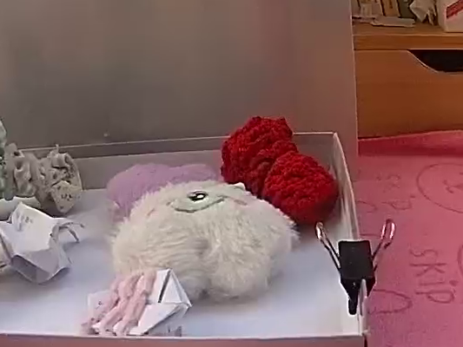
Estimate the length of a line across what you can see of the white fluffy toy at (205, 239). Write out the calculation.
True size ≈ 8.8 cm
Endpoints: (126, 216), (285, 263)
Apparent size = √((285 - 126)² + (263 - 216)²) = 166 px
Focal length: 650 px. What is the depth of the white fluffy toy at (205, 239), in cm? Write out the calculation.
Distance = focal length × true size / apparent size = 650 × 8.8 / 166 = 34.5 cm
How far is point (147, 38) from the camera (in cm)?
46.1
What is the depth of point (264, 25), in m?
0.44
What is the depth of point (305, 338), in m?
0.24
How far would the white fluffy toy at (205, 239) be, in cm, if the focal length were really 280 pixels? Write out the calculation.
Distance = focal length × true size / apparent size = 280 × 8.8 / 166 = 14.8 cm
